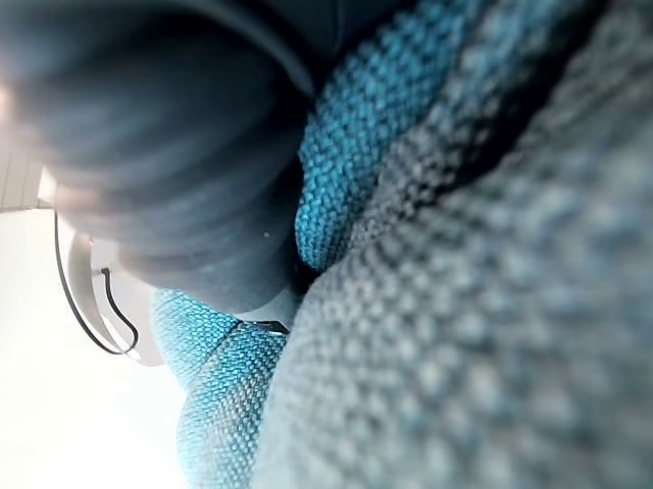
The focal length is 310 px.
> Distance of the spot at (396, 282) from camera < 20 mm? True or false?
false
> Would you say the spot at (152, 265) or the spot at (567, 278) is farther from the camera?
I think the spot at (152, 265).
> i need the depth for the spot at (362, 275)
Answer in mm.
That's 60 mm.
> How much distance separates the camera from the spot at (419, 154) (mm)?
About 57 mm.
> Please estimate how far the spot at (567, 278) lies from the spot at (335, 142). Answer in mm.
~46 mm
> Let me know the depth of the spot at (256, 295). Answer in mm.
75 mm, roughly.
